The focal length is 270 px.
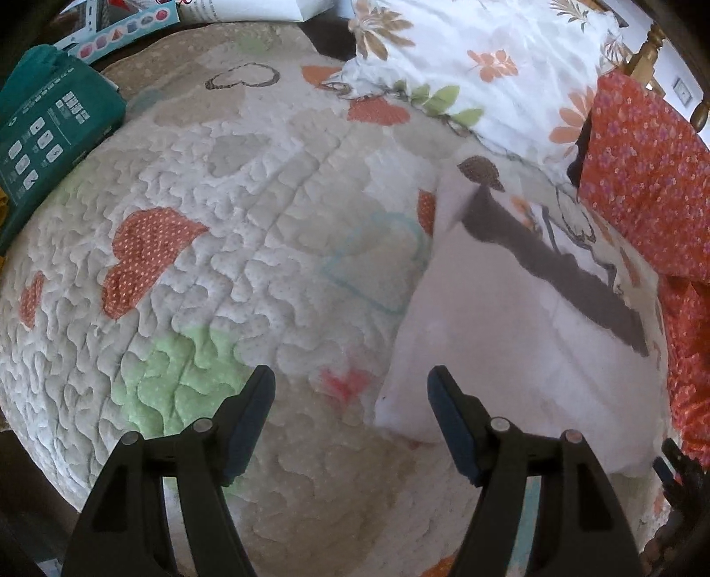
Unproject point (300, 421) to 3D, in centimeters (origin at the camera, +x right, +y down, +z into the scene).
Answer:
(-2.7, 6.6, 13.3)

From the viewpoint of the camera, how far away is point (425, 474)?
0.437 feet

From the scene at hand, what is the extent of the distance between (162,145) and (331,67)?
1.033 ft

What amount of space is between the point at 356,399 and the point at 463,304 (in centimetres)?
9.5

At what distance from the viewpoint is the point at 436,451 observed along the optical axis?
141mm

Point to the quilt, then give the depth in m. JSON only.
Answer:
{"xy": [249, 249], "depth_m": 0.175}

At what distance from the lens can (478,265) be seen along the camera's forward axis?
19.0 cm

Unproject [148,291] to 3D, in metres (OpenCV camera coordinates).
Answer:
(-0.127, -0.004, 0.137)

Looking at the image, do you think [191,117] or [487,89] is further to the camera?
[487,89]

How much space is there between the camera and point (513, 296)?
0.18m

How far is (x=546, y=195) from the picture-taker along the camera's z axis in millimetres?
310

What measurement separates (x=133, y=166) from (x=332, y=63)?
38.0 cm

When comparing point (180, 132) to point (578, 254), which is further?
point (578, 254)

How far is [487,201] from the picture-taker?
22.6cm

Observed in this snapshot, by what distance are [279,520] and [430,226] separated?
9.74 inches

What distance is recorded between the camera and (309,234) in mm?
195

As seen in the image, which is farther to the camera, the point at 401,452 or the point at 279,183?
the point at 279,183

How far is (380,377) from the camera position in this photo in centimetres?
15.7

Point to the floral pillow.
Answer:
[488, 62]

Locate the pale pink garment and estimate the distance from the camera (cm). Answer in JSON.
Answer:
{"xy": [510, 337], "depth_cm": 16.7}
